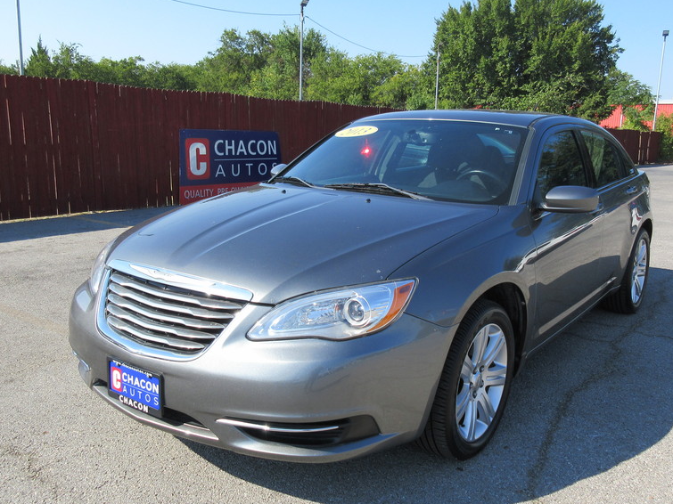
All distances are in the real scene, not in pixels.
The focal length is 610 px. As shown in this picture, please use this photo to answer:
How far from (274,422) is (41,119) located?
9.18 m

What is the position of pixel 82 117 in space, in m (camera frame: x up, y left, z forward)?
(2.24, 4.19, 10.39)

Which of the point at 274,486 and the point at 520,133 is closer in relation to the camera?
the point at 274,486

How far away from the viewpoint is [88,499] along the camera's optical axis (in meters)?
2.53

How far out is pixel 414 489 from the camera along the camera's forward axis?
8.48 ft

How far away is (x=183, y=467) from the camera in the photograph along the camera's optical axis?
2.76 m

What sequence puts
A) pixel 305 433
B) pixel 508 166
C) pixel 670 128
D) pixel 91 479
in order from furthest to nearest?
pixel 670 128, pixel 508 166, pixel 91 479, pixel 305 433

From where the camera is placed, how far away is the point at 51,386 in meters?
3.56

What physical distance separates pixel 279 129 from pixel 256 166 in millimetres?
3628

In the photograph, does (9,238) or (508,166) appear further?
(9,238)

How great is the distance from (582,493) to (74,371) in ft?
9.53

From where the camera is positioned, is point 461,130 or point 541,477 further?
point 461,130

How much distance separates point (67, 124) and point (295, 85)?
6621cm

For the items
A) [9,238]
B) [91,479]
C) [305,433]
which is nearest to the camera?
[305,433]

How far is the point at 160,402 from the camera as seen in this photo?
239 cm

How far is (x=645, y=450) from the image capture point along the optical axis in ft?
9.58

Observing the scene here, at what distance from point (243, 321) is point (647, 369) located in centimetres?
294

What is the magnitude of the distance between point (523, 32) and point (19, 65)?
35.4 m

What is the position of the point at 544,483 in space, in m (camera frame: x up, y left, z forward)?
(-1.02, -0.91, 2.64)

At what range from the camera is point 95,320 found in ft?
8.86

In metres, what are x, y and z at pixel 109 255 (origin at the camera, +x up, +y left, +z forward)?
(-0.01, 1.07, 2.96)

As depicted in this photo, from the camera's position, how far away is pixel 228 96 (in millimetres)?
12870

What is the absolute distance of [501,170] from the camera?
11.1ft
